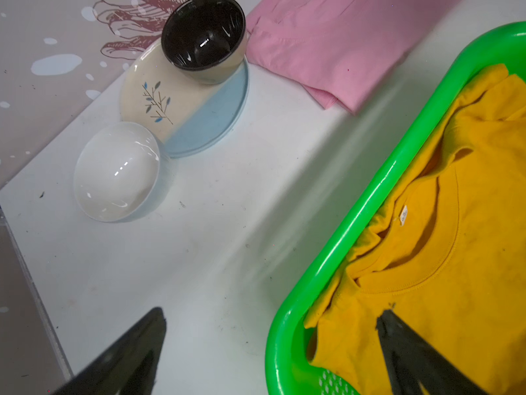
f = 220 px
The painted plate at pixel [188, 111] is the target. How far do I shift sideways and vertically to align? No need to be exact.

Just 13 cm to the left and 4 cm up.

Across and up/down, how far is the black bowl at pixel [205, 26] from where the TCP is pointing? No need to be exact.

That's 10 cm to the left and 14 cm up.

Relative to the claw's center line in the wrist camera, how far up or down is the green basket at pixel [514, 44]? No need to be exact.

It's 11 cm up.

